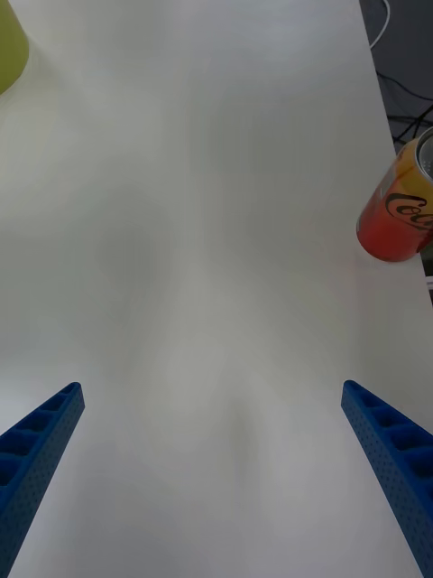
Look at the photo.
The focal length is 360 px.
depth to the surface at [286, 271]: 34.9 cm
depth to the surface at [304, 433]: 30.5 cm
depth to the surface at [281, 96]: 41.1 cm
depth to the surface at [187, 422]: 31.6 cm
depth to the surface at [409, 313]: 32.7 cm
depth to the surface at [189, 263]: 36.0 cm
range to the surface at [254, 114]: 40.7 cm
Distance (the surface at [304, 433], the surface at [286, 271]): 14.9 cm
